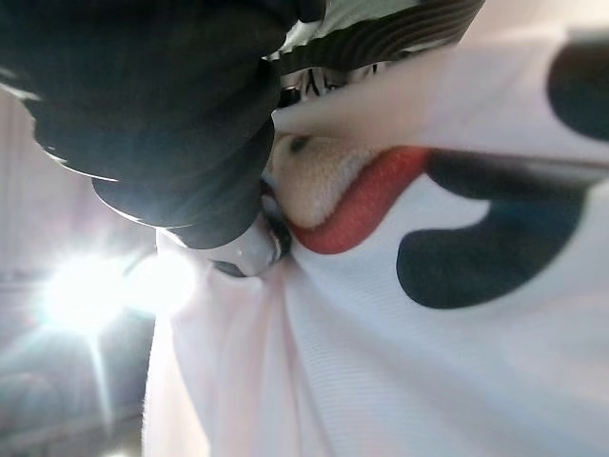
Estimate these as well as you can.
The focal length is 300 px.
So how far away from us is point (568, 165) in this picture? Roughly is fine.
7 cm
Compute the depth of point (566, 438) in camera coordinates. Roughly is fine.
7 cm
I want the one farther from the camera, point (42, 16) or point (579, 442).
point (579, 442)
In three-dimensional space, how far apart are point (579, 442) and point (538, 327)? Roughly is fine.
5 cm
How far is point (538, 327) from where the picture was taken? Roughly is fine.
7 cm
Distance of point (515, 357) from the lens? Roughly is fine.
7 cm
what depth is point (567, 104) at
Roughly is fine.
7 cm
